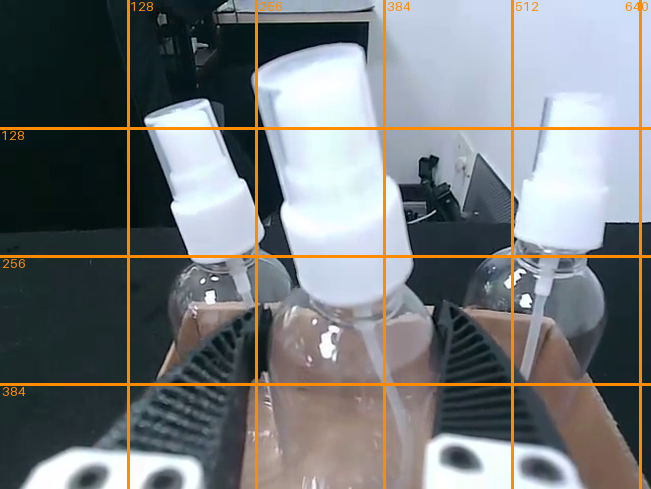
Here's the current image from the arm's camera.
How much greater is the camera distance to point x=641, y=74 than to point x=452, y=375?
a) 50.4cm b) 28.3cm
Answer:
a
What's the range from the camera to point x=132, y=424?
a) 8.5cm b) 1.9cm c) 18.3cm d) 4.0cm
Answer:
a
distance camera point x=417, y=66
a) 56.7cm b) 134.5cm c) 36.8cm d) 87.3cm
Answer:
b
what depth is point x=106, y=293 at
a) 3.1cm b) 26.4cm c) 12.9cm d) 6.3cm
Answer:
b
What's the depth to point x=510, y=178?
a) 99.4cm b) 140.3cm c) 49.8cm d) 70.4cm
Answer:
a
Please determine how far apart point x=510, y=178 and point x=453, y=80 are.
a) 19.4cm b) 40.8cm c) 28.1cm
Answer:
b
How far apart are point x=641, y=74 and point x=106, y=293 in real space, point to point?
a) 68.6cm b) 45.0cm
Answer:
a
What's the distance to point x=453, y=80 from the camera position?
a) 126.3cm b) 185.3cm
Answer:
a
